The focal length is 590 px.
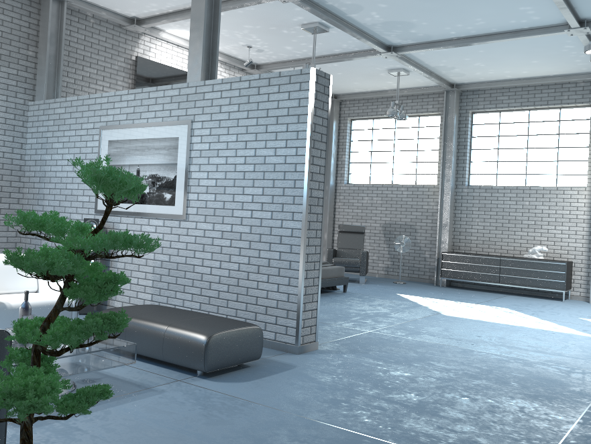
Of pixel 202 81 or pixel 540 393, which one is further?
pixel 202 81

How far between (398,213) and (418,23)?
5.07 meters

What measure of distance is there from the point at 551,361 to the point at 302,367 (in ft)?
7.94

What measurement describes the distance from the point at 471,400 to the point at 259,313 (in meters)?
2.07

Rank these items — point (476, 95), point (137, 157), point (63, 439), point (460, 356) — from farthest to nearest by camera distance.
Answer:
point (476, 95)
point (137, 157)
point (460, 356)
point (63, 439)

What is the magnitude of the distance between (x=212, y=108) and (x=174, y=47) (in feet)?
14.6

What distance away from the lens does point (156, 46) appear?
9464 millimetres

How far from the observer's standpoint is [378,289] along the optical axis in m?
10.6

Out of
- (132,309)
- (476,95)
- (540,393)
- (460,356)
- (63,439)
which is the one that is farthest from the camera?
(476,95)

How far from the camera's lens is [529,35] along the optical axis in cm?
823

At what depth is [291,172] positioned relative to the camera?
5278 mm

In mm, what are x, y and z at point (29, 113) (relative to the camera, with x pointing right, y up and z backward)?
(-3491, 1425, -7766)

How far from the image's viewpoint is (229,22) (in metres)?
8.72

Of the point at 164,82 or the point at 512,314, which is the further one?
the point at 164,82

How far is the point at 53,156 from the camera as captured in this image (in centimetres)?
741

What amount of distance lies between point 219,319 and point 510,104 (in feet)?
28.4

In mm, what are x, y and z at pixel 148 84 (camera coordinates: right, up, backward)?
(-2280, 2124, -9189)

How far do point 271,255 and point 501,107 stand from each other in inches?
306

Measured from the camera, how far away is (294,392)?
4062 mm

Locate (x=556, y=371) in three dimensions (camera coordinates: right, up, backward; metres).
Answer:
(2.23, -1.27, -5.12)

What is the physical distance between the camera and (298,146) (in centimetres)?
524

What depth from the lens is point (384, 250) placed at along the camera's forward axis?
12.8 metres

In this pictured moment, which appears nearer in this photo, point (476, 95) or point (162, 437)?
point (162, 437)
